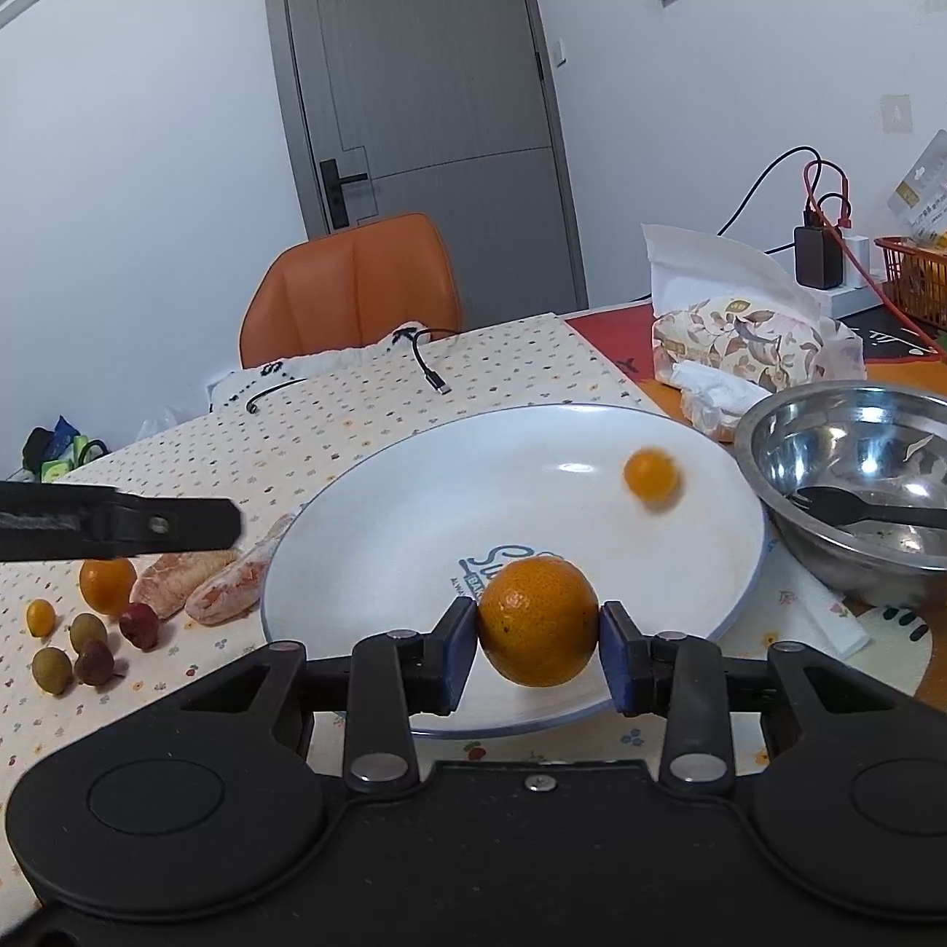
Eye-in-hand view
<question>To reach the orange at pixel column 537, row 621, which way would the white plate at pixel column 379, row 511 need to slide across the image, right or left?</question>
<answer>Right.</answer>
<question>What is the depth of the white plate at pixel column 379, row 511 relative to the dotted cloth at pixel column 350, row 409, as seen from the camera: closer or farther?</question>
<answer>Closer.</answer>
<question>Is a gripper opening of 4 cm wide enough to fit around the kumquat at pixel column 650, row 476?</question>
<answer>Yes.</answer>
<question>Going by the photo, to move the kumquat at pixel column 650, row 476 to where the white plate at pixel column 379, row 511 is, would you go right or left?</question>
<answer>Left.</answer>
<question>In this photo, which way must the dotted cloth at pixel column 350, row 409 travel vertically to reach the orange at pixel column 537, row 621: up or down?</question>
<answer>Down.</answer>
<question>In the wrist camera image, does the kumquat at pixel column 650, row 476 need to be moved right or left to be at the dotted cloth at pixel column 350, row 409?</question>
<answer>Left.</answer>
